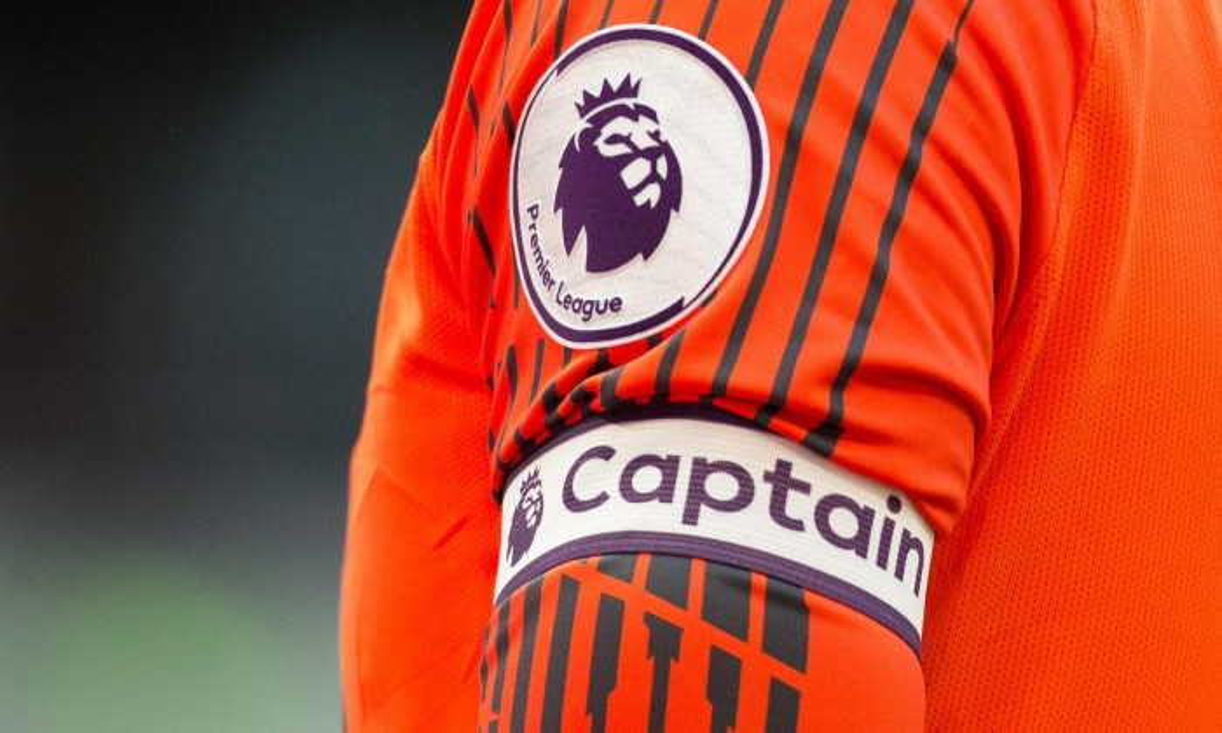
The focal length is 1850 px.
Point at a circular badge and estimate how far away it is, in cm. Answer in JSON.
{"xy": [632, 182], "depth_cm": 43.7}
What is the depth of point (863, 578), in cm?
42.6
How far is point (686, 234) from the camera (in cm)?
43.2
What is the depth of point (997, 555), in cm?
48.3
